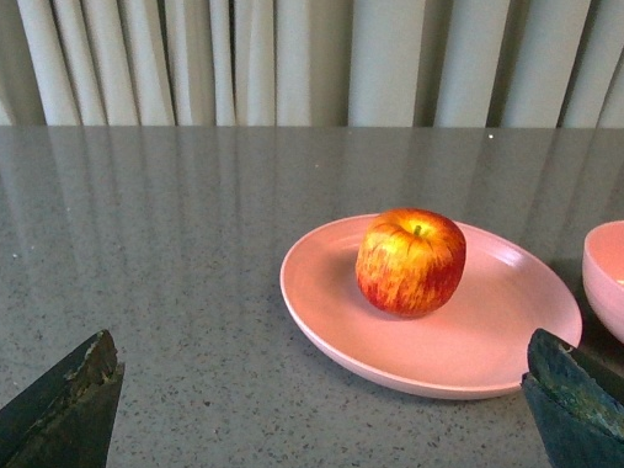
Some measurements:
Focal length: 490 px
Taking leftward in the camera view as positive, is the sideways position of the apple minus that of the gripper positive or negative?
=> negative
To centre the apple in the shot, which way should the camera pan, left or right?
=> right
